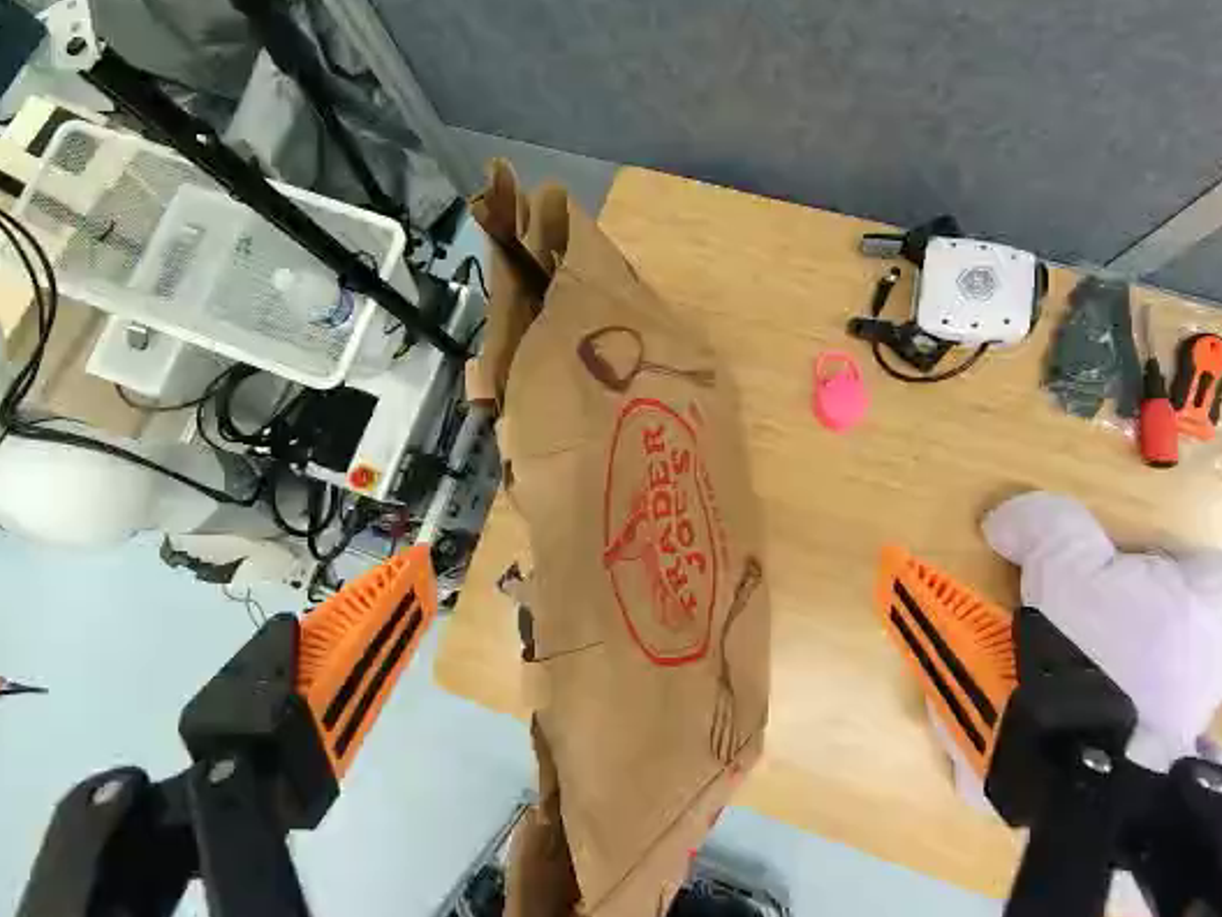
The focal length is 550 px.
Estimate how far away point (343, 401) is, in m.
0.842
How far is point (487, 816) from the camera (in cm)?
116.0
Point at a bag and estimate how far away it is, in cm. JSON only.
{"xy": [635, 559], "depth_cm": 35.1}
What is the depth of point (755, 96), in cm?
54.3
